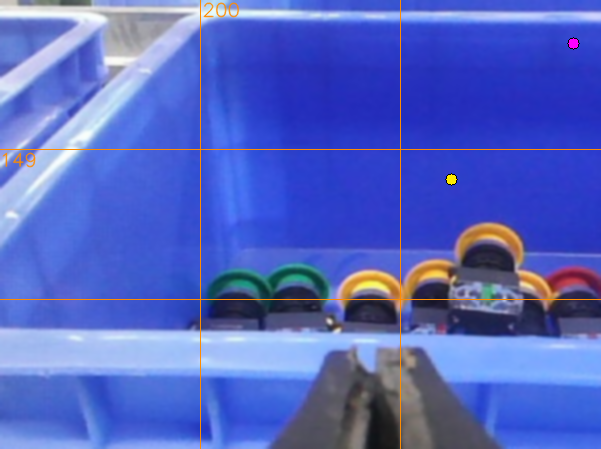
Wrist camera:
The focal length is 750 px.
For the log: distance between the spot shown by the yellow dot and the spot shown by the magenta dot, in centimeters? Roughly 11.0 cm.
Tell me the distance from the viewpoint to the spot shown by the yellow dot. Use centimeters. Roughly 47.6 cm.
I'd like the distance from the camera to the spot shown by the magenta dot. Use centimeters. Roughly 42.5 cm.
